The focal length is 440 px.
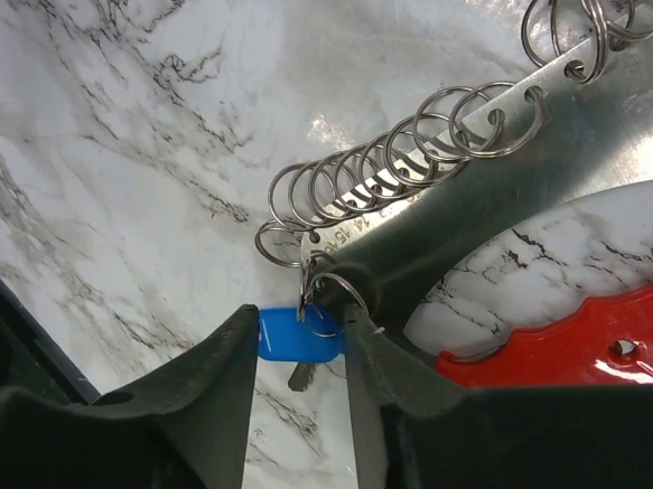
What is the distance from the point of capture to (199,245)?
0.619 ft

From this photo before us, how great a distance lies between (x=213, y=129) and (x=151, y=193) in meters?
0.05

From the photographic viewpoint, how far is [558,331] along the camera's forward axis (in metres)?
0.12

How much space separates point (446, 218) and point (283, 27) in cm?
8.1

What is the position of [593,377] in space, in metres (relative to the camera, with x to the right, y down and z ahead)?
(0.074, 0.037, 0.121)

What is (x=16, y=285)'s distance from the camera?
276 mm

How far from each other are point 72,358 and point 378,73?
25.2 cm

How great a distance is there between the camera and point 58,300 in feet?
0.84

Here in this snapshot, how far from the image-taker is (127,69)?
0.18 meters

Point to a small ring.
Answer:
(337, 299)

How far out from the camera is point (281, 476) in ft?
0.67

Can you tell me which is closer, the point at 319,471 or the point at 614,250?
the point at 614,250

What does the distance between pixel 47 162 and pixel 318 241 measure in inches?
6.34

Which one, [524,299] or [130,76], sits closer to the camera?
[524,299]

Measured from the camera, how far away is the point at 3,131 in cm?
23.4

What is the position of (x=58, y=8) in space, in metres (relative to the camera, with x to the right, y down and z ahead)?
(-0.116, -0.103, 0.189)

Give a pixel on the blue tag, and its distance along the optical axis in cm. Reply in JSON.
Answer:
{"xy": [296, 334], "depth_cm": 16.9}

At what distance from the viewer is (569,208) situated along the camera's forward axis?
12.0 cm

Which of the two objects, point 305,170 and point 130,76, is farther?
point 130,76
